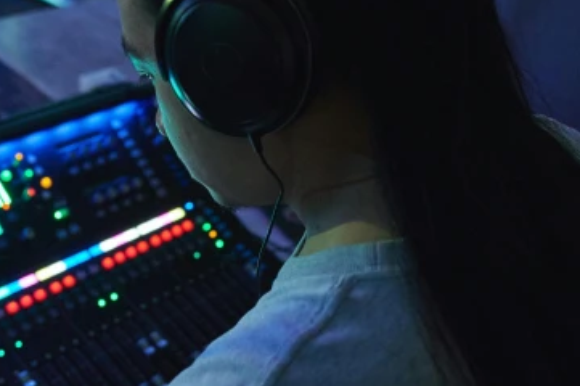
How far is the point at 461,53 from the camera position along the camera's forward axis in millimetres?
551

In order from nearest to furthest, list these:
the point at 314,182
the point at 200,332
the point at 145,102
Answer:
the point at 314,182, the point at 200,332, the point at 145,102

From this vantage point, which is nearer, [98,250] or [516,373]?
[516,373]

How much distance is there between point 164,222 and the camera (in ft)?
3.36

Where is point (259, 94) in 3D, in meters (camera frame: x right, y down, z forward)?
(-0.02, -0.07, 0.54)

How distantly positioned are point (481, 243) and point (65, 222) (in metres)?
0.56

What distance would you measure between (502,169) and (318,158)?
0.13 metres

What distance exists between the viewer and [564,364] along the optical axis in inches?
22.6

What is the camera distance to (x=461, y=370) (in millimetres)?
528

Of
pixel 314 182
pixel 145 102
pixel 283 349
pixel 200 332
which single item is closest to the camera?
pixel 283 349

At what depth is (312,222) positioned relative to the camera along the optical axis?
2.01 ft

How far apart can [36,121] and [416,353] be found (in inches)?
25.1

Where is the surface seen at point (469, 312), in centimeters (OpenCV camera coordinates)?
(11, 7, 53)

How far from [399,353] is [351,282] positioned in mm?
53

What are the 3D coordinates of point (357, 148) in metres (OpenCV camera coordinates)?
(0.05, -0.03, 0.59)

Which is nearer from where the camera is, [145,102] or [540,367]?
[540,367]

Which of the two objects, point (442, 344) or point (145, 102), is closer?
point (442, 344)

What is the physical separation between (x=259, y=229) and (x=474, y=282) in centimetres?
66

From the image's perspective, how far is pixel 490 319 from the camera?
0.53 metres

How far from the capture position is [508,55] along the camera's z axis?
63 cm

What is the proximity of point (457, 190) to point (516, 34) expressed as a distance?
1.52m

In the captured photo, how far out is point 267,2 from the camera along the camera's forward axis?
52 centimetres

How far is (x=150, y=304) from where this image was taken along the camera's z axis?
937 millimetres
